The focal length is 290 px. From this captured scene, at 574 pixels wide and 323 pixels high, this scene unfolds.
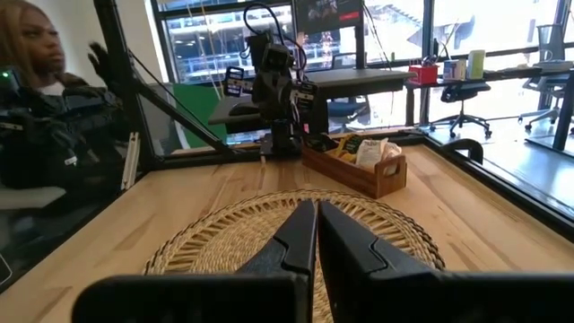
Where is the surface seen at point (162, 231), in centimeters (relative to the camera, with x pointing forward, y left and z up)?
(47.1, 21.0, -11.2)

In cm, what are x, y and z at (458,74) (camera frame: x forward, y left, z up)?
(217.2, -124.9, 65.9)

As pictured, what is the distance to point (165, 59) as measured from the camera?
3203 millimetres

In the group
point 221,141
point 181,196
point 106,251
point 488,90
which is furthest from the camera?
point 488,90

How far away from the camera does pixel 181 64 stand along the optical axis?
3300 mm

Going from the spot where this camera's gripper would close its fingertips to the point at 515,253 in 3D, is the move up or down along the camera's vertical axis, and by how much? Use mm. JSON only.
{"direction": "down", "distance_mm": 88}

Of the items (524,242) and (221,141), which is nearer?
(524,242)

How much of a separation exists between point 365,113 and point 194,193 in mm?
3045

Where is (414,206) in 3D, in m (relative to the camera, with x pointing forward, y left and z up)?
(0.463, -0.195, -0.070)

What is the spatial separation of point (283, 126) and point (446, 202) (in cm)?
40.8

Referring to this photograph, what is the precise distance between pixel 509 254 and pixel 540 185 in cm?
240.4

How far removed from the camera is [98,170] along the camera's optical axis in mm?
776

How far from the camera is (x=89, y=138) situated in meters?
0.80

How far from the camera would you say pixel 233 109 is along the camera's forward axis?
40.35 inches

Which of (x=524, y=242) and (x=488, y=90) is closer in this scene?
(x=524, y=242)

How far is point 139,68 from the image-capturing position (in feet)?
2.38

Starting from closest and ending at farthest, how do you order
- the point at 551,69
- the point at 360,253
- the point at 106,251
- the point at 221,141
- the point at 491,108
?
the point at 360,253, the point at 106,251, the point at 221,141, the point at 551,69, the point at 491,108

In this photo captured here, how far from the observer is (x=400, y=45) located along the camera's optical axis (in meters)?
3.51

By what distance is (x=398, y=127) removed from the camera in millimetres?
939

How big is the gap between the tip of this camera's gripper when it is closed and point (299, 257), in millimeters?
46

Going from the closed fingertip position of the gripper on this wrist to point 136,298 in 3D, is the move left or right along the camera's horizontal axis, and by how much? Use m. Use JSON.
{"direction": "left", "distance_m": 0.029}

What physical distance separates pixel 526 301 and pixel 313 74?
1410 mm

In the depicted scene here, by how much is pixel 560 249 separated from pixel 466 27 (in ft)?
12.87

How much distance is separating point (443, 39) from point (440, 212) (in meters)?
3.73

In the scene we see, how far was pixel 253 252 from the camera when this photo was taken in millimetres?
390

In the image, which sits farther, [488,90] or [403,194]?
[488,90]

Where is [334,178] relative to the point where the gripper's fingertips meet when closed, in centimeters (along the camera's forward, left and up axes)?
(49.0, -7.5, -1.5)
